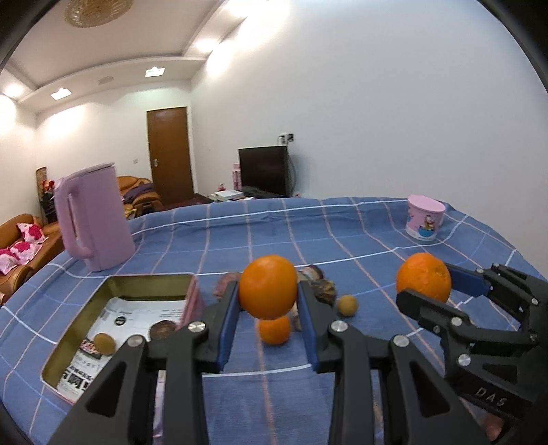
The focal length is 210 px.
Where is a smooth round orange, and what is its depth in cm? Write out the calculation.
Position in the image: (269, 280)
Edges: (268, 255), (268, 319)
Size in the image = 319 − 255 = 64 px
Actual size ≈ 3.6 cm
Distance from the camera = focal length × actual size ÷ size in the image = 210 × 3.6 ÷ 64 = 11.8 cm
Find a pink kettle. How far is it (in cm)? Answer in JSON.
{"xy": [94, 227], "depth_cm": 31.2}
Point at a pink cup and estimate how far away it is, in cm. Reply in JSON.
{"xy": [425, 218], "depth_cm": 37.1}
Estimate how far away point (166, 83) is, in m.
3.158
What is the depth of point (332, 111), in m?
1.248
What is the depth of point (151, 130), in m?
3.349
